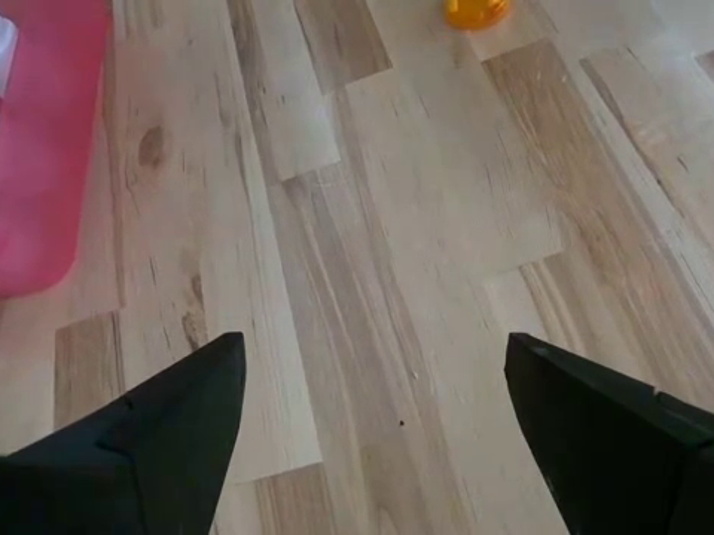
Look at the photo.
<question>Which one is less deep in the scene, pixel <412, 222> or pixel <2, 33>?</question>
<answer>Pixel <412, 222></answer>
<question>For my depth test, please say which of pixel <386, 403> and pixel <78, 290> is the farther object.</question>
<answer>Pixel <78, 290></answer>
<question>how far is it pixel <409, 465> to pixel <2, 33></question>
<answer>33.1 cm</answer>
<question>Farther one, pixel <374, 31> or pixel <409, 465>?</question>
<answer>Pixel <374, 31></answer>
